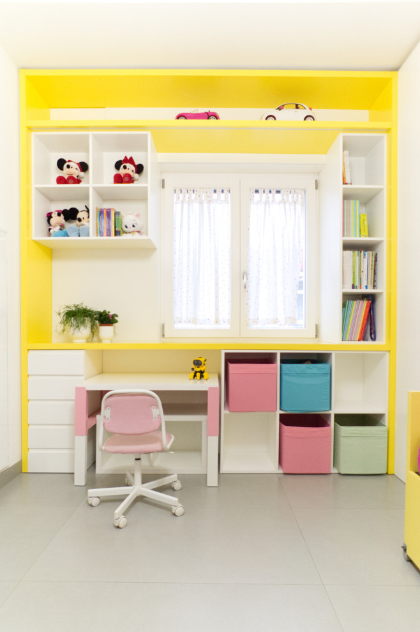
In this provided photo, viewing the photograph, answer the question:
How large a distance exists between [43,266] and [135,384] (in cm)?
122

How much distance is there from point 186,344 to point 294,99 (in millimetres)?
2024

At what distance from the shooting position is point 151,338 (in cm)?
333

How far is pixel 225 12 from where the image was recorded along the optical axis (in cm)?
236

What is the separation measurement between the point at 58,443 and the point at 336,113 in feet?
10.8

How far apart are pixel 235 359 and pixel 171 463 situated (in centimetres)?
95

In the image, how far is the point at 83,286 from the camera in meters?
3.32

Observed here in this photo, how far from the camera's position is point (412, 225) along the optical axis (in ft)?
8.69

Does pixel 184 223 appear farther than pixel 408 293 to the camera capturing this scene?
Yes

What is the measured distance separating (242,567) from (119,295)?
219cm

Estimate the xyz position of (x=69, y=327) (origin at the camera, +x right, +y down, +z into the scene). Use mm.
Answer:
(-1041, 83, 3043)

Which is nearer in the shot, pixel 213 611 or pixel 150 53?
pixel 213 611

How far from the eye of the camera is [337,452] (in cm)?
287

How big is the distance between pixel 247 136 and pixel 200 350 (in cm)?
167

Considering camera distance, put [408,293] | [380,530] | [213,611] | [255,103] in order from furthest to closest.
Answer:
[255,103], [408,293], [380,530], [213,611]

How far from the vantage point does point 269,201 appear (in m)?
3.33

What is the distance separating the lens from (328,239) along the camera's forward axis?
3102 millimetres

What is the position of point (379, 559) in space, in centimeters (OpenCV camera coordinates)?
(76, 110, 184)

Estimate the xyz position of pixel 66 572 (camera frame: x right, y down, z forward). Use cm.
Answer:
(-61, 108, 173)

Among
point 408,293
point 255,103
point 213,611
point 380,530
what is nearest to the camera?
point 213,611

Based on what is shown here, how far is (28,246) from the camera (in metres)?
2.89

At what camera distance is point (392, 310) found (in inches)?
113
